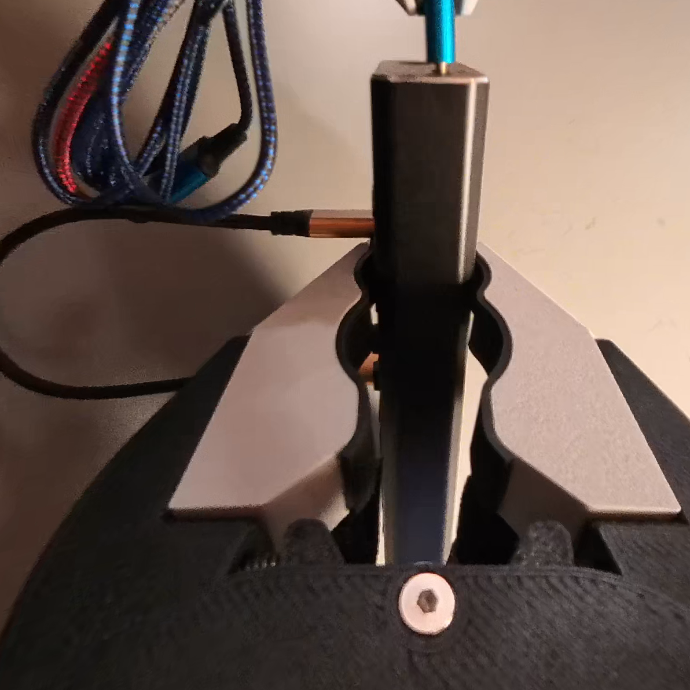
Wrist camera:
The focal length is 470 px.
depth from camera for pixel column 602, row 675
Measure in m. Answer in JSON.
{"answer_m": 0.047}

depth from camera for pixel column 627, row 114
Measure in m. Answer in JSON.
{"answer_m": 0.288}

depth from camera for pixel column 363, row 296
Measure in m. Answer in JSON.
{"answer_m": 0.107}

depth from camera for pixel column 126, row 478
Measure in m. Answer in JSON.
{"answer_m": 0.077}

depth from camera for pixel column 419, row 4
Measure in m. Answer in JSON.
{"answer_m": 0.087}

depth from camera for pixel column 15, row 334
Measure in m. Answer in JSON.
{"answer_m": 0.200}

